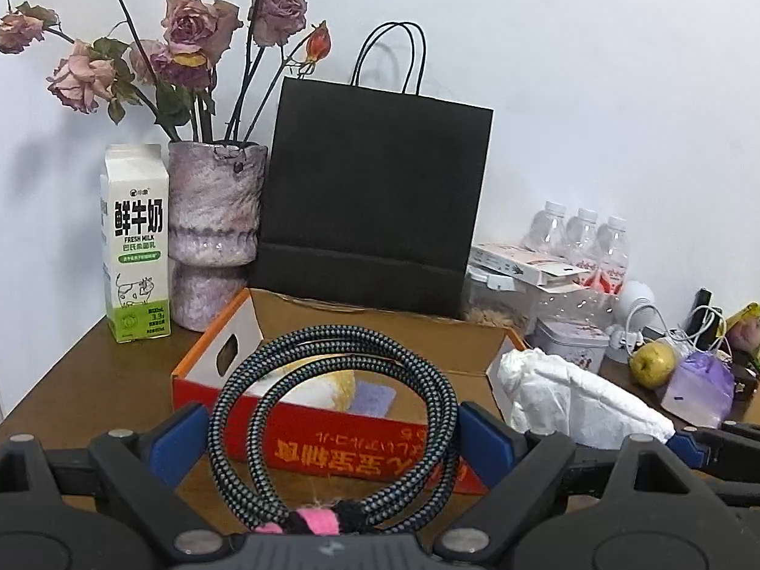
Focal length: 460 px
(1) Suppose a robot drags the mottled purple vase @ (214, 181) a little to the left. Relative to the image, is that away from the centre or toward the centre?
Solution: away from the centre
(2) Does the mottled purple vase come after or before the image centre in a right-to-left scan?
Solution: after
